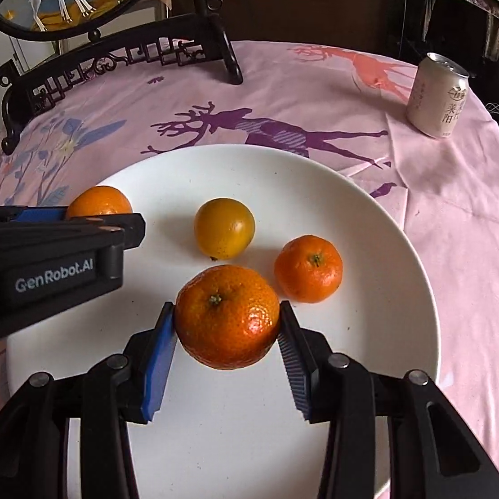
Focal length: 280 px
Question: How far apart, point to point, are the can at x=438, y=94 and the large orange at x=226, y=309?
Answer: Around 30 centimeters

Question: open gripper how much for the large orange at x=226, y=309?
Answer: Around 4 centimeters

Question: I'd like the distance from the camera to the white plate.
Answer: Around 11 centimeters

